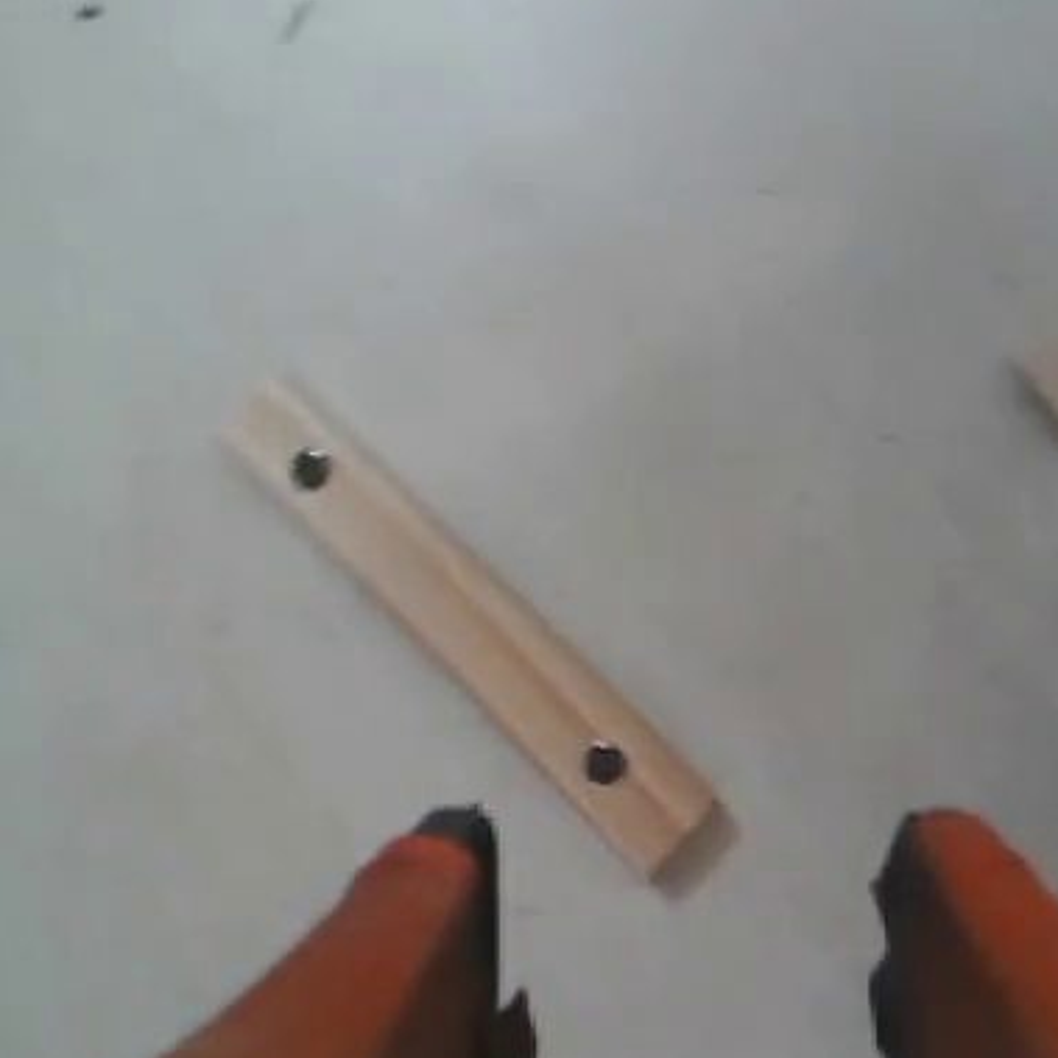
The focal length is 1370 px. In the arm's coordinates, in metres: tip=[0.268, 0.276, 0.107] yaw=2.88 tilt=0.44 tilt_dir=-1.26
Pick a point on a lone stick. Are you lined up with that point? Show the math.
Lone stick: at (467, 623)
Where the gripper would land: (862, 741)
Error right in the picture ≈ -0.069 m
Error up in the picture ≈ 0.018 m
Picture right, in the arm's axes = (cos(yaw), sin(yaw)) = (cos(2.88), sin(2.88)) = (-0.966, 0.259)
Picture up, in the arm's axes = (-sin(yaw), cos(yaw)) = (-0.259, -0.966)
Move = error right * picture right + error up * picture up = -0.069 * (-0.966, 0.259) + 0.018 * (-0.259, -0.966) = (0.062, -0.035) m
Target = tip + move = (0.268, 0.276) + (0.062, -0.035) = (0.330, 0.241) m
Length of the move = sqrt(0.062^2 + (-0.035)^2) = 0.071 m
Lined up (within 0.02 m)? 0.071 >= 0.02, so no
